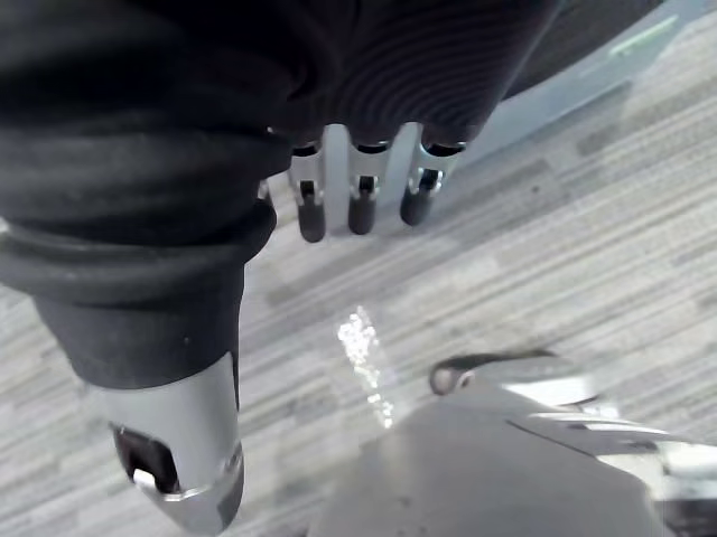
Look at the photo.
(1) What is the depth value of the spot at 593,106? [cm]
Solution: 56.0
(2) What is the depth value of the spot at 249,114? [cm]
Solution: 5.4
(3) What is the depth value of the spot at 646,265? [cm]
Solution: 50.6
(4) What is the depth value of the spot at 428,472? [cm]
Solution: 14.3
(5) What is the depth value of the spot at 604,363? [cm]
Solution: 49.4
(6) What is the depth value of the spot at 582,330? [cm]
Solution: 51.0
